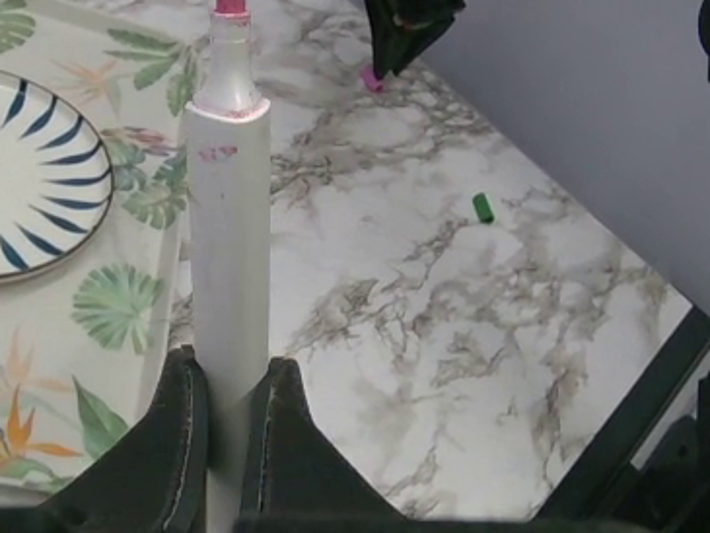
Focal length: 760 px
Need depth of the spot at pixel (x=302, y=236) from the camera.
62.5 cm
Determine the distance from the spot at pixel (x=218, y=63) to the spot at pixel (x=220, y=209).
2.1 cm
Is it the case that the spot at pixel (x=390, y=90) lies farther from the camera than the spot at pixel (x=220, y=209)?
yes
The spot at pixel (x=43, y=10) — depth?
65.4 cm
